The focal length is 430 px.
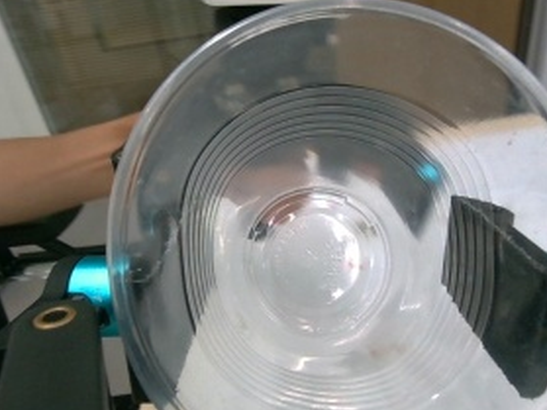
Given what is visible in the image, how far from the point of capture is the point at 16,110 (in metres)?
2.20

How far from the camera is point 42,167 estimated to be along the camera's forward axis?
37.8cm

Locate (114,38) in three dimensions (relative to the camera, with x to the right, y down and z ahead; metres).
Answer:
(-0.761, -0.800, 2.057)

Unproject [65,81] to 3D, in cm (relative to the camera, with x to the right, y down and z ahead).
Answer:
(-103.8, -61.8, 214.6)

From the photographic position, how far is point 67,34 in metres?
2.03

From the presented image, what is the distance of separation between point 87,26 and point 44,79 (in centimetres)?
35.9

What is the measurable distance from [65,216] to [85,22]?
191.4 centimetres

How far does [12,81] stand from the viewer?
2.12m

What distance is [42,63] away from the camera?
2.09 m

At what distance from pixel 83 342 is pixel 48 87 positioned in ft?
8.03

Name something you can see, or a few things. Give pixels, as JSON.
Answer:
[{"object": "cup", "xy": [348, 240]}]

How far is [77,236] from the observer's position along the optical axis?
168.8 centimetres

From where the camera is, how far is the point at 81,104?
87.15 inches

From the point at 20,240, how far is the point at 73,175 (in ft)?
0.37

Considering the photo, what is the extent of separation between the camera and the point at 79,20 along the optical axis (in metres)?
2.00
